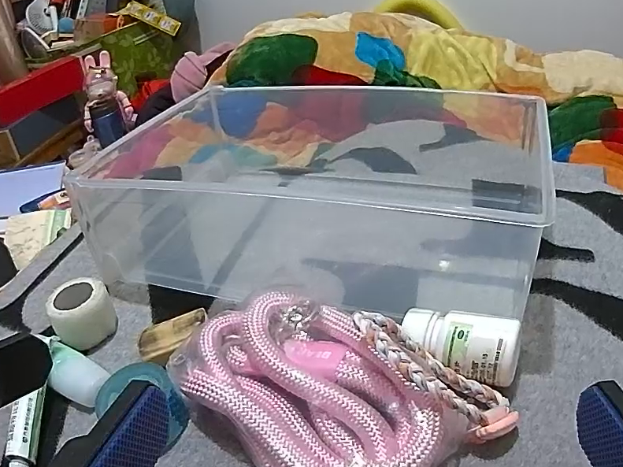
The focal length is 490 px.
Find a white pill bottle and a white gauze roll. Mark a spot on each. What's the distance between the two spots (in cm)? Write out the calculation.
White pill bottle: at (467, 343), depth ~ 19.0 cm
White gauze roll: at (81, 313), depth ~ 22.3 cm
Difference across the image ~ 19.1 cm
Depth difference = 22.3 - 19.0 = 3.3 cm
Distance = sqrt(difference across the image**2 + depth difference**2) = sqrt(19.1**2 + 3.3**2) = 19.4 cm
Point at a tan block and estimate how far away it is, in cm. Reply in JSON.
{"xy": [171, 332], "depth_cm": 22.8}
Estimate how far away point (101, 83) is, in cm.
108.4
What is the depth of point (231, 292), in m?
0.255
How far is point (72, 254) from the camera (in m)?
0.311
